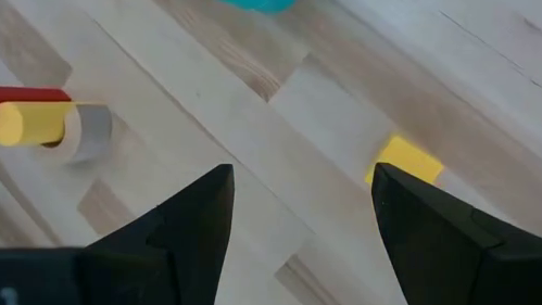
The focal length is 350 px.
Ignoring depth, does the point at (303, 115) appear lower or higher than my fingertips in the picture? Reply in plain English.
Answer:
In the picture, the point at (303, 115) appears higher than the fingertips.
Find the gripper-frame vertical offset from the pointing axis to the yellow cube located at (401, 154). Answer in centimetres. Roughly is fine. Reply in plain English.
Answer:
Move the gripper 4 centimeters down.
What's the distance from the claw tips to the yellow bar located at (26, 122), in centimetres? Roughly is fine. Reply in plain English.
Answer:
21 centimeters away.
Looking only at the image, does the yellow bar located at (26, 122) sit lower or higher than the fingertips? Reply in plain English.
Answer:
In the image, the yellow bar located at (26, 122) appears higher than the fingertips.
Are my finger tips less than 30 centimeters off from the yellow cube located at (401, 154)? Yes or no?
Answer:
Yes.
